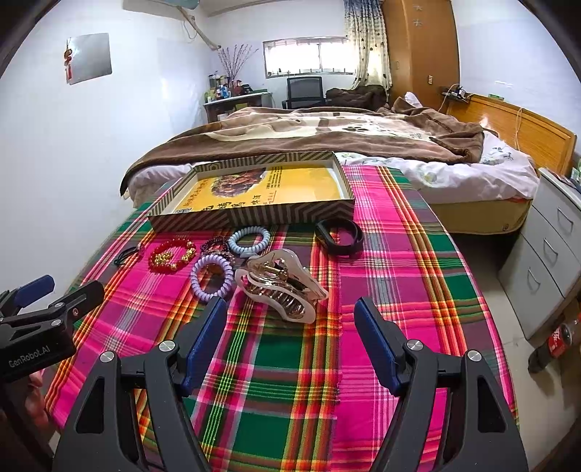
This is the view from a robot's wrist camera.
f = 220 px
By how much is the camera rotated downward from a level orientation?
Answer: 38 degrees
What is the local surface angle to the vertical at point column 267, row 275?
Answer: 76 degrees
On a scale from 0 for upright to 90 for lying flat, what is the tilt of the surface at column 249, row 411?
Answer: 90 degrees
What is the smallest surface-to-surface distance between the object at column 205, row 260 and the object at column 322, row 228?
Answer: 4.2 in
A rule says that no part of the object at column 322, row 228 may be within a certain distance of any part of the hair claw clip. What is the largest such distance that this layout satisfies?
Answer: 2.4 in
